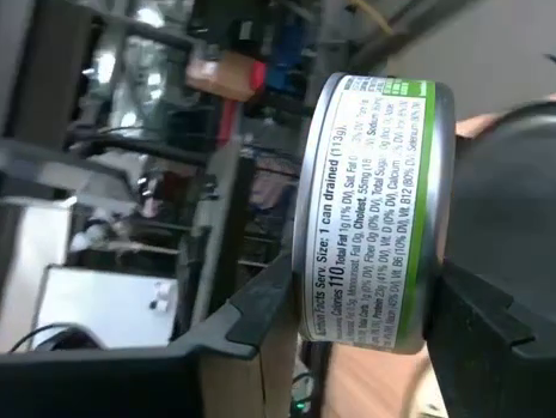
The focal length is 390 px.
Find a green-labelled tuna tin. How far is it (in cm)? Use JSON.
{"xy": [377, 167], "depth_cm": 8.7}
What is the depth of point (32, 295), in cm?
245.3
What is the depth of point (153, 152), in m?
1.193
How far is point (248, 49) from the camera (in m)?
1.973
